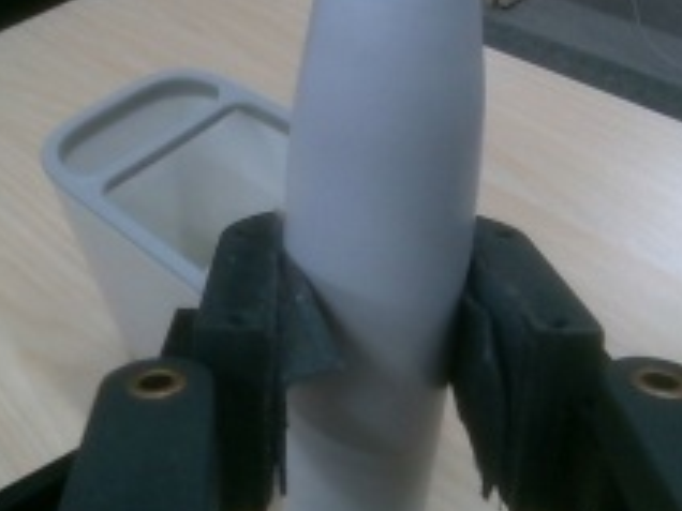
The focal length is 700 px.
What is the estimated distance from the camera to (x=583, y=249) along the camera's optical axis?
356 millimetres

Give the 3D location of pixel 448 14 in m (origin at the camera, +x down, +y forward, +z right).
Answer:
(-0.025, 0.073, 0.011)

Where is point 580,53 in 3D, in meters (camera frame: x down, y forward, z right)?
(-0.479, 1.655, 0.562)

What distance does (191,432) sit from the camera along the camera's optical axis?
62 mm

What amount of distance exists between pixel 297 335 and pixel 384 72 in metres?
0.033

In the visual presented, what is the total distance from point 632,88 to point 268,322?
166.6 cm

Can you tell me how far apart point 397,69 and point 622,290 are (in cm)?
29.5

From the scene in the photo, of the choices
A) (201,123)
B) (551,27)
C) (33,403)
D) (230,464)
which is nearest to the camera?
(230,464)

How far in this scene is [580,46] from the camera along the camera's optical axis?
1675 millimetres

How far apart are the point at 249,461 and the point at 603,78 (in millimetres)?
1681

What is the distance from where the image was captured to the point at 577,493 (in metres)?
0.077

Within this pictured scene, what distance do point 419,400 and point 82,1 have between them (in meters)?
0.546

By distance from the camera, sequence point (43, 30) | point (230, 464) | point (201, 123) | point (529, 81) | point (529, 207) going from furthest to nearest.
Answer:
point (43, 30)
point (529, 81)
point (529, 207)
point (201, 123)
point (230, 464)

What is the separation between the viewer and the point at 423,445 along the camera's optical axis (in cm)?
10.1

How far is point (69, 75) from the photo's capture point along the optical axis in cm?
46.9

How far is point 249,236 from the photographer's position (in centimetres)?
9.3

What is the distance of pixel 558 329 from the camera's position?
73 mm

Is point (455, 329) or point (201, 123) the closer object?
point (455, 329)

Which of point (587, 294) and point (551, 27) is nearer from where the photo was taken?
point (587, 294)

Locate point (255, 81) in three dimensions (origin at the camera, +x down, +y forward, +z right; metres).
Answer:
(-0.116, 0.459, -0.057)

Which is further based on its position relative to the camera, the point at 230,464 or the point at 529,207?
the point at 529,207

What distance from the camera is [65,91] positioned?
0.457 metres
